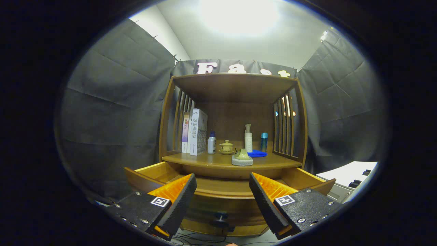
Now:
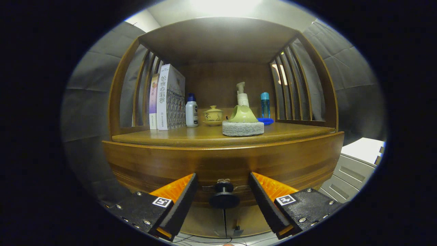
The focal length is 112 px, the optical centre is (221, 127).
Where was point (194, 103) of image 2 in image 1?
[214, 138]
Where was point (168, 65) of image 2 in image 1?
[198, 110]
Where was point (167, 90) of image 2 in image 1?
[197, 130]
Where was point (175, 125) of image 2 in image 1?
[200, 152]
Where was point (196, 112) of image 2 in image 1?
[215, 144]
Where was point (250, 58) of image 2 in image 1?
[257, 100]
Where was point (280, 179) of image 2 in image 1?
hidden
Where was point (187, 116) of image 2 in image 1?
[208, 147]
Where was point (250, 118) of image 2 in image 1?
[246, 157]
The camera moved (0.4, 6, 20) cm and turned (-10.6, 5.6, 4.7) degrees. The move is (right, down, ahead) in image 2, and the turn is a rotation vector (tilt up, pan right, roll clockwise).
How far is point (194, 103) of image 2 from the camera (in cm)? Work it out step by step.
In image 1: (214, 138)
Lens distortion: too large to triangulate
Depth by eye ≈ 38.2 cm
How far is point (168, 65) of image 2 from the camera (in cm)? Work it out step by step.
In image 1: (198, 110)
Lens distortion: too large to triangulate
Depth by eye ≈ 29.1 cm
